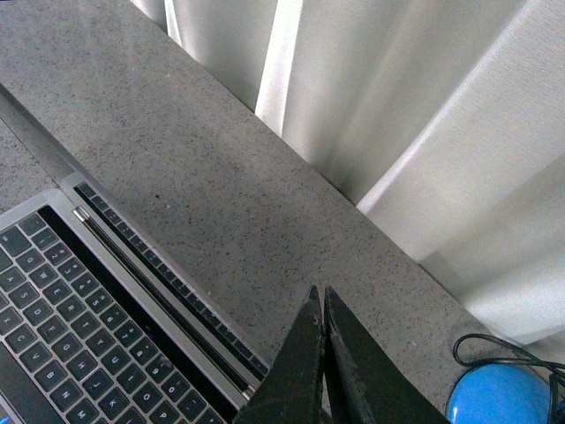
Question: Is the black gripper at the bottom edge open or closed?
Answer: Closed, or very nearly so.

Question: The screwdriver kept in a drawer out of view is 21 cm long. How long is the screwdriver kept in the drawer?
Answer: The screwdriver is 21 cm long.

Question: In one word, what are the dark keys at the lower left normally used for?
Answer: Typing

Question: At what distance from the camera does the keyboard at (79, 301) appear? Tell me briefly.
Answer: Around 280 millimetres.

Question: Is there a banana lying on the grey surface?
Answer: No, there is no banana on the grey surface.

